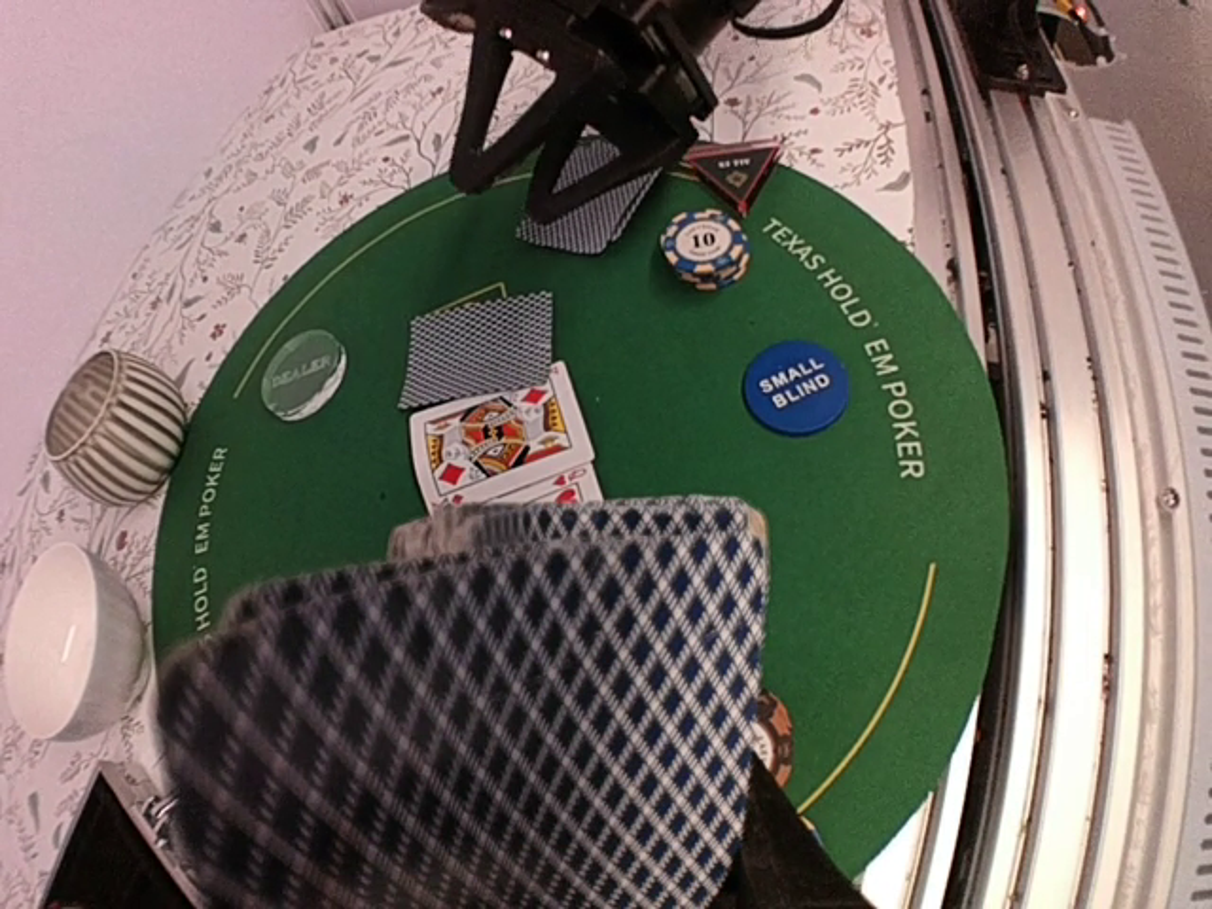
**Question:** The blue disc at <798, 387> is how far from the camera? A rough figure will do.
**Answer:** 11 in

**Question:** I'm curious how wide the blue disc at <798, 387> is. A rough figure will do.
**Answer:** 2 in

